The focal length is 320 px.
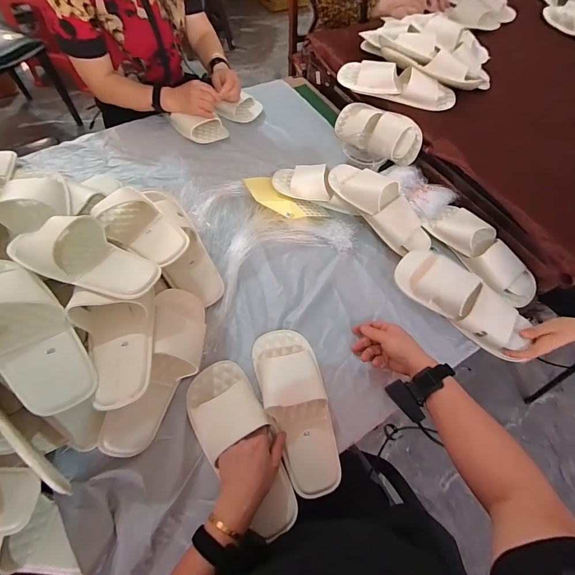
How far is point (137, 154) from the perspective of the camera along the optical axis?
84.2 cm

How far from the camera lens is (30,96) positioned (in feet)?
6.484

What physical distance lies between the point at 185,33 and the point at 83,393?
3.423ft

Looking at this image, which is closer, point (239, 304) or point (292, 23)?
point (239, 304)

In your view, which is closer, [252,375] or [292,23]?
[252,375]

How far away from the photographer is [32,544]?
45.0 cm

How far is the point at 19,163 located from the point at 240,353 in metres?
0.741

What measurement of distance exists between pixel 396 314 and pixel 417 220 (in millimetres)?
227

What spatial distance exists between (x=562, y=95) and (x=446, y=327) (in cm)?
81.1

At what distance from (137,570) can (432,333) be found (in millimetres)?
615

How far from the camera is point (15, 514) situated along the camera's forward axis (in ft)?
1.358

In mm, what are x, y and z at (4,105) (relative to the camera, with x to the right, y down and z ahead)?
(-1667, -1073, 1884)

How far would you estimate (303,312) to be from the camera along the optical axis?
0.642 metres

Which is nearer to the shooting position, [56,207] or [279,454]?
[279,454]

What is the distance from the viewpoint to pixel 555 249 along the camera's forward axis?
2.070 ft

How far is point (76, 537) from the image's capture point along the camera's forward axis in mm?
449

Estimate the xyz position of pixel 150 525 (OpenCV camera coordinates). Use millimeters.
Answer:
(-195, 340, 457)

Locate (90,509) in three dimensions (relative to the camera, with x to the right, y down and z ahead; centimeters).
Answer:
(-29.0, 32.6, 47.0)

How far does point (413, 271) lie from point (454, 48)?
65.6 cm

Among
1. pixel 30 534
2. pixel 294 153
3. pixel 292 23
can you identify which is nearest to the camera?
pixel 30 534

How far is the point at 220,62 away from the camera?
907 millimetres

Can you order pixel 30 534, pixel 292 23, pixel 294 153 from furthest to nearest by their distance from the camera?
1. pixel 292 23
2. pixel 294 153
3. pixel 30 534

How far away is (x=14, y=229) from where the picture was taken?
1.918 feet
